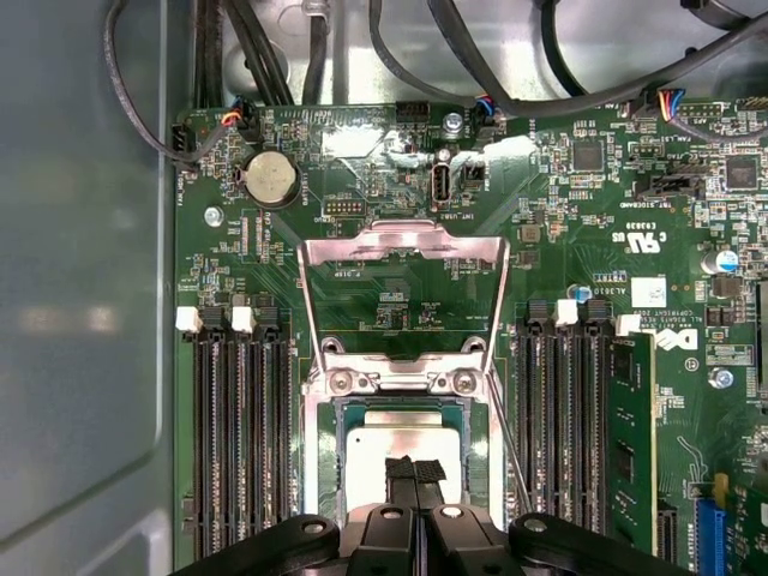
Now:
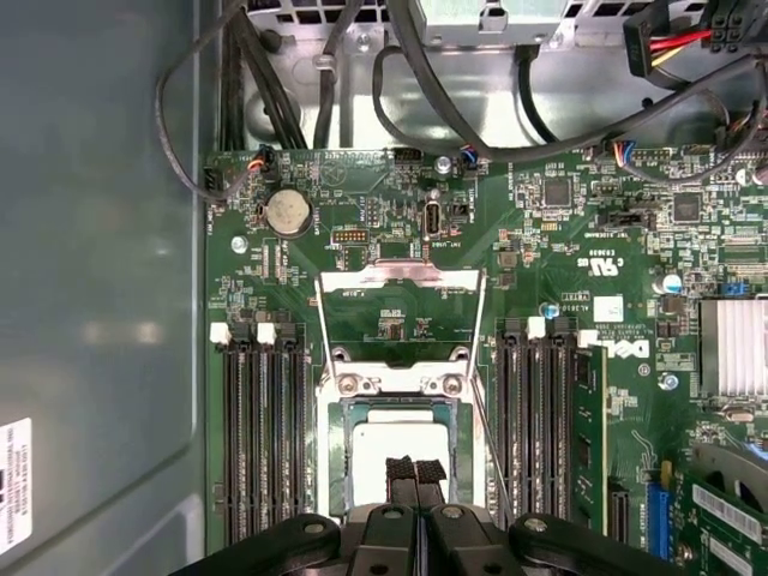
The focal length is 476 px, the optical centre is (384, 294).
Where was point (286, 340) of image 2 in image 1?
[266, 327]
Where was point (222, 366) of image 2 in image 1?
[193, 359]
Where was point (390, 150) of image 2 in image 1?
[391, 105]
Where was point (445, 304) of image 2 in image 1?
[456, 286]
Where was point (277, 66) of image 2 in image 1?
[261, 14]
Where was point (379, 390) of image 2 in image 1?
[378, 388]
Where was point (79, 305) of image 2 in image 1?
out of view
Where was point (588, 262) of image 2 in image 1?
[625, 237]
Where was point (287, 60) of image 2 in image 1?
[273, 8]
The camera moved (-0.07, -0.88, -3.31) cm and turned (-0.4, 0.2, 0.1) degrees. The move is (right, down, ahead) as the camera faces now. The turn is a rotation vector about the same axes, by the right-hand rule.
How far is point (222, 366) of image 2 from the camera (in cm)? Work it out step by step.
Same point in image 1: (193, 359)
Lens distortion: small
Corrected for the turn = (193, 359) rotated by (0.4, -0.2, -0.1) degrees = (191, 356)
Disparity in x = 191 - 222 = -31 px
Pixels from centre = 191 - 384 = -193 px
Depth = (focal length * move right - pixels from centre * move ahead) / disparity = (476 * (-0.07) - (-193) * (-3.31)) / (-31) = (-33.32 - 638.83) / (-31) = -672.15 / (-31) = 21.7 cm
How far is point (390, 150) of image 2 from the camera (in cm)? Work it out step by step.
Same point in image 1: (391, 105)
Lens distortion: small
Corrected for the turn = (391, 105) rotated by (0.4, -0.2, -0.1) degrees = (389, 101)
Disparity in y = 101 - 150 = -49 px
Pixels from centre = 101 - 294 = -193 px
Depth = (focal length * move down - pixels from centre * move ahead) / disparity = (476 * (-0.88) - (-193) * (-3.31)) / (-49) = (-418.88 - 638.83) / (-49) = -1057.71 / (-49) = 21.6 cm
